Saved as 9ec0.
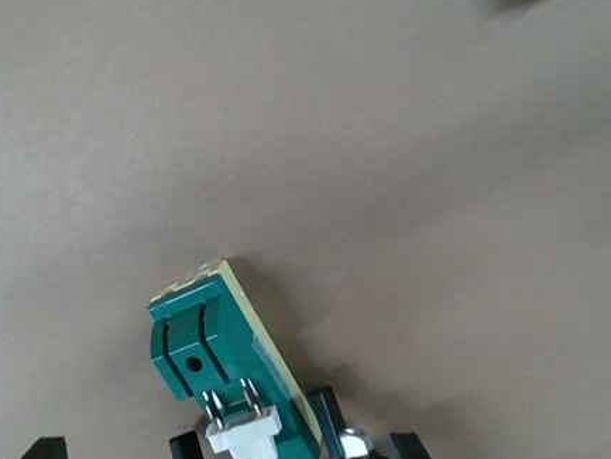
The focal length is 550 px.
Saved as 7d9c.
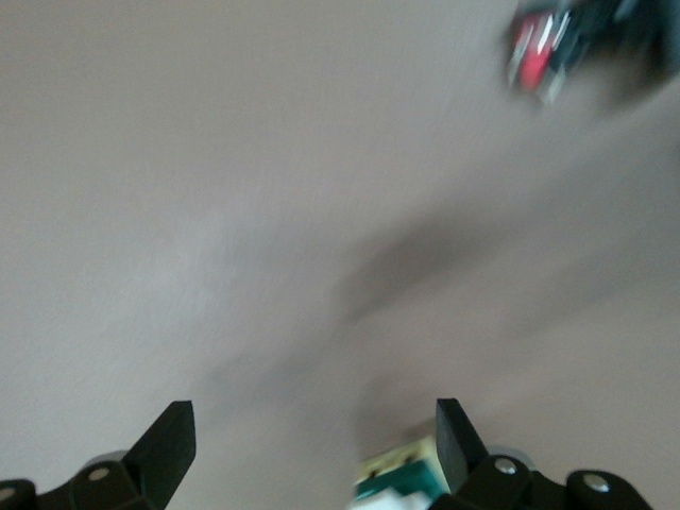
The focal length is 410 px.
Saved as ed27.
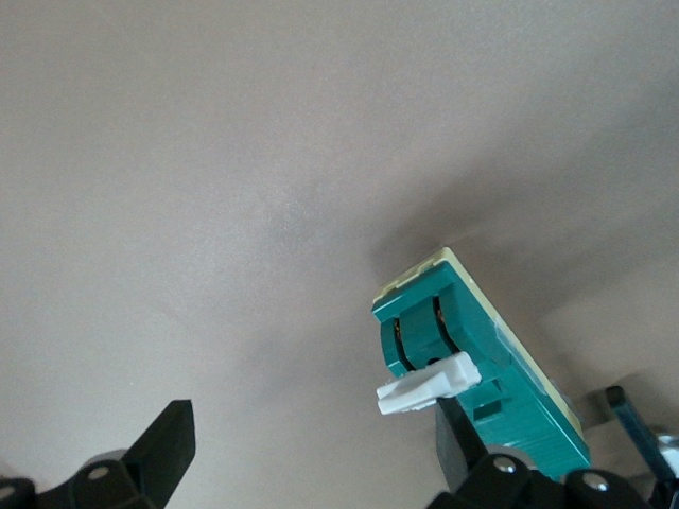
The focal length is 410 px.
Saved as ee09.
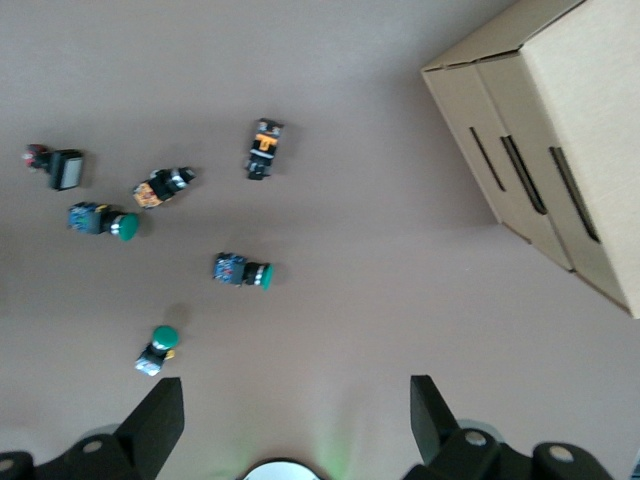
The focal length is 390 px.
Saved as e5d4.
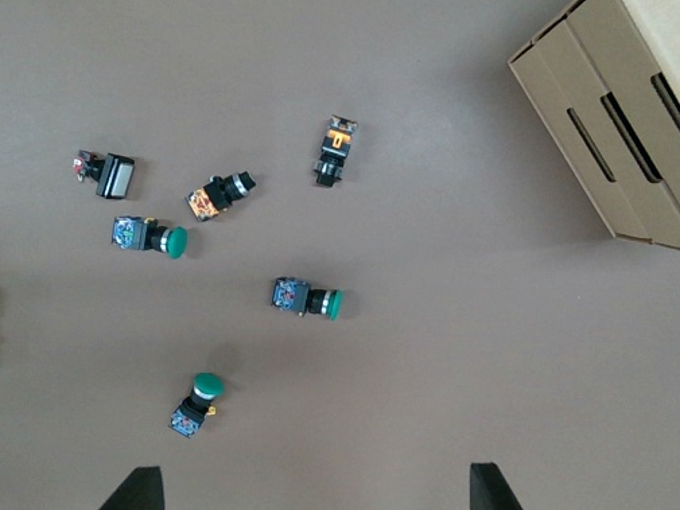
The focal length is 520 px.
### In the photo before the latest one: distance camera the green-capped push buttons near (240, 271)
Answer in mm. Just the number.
539

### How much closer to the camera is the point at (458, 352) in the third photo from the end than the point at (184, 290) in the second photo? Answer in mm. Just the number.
61

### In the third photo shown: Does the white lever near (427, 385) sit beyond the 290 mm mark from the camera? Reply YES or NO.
NO.

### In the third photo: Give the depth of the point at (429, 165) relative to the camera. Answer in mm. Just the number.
188

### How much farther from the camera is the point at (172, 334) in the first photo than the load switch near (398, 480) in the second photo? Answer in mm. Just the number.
55

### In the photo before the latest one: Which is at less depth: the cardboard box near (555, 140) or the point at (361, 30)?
cardboard box near (555, 140)

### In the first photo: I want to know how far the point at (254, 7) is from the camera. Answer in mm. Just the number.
248

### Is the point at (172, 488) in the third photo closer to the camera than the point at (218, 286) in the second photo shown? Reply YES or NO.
YES.

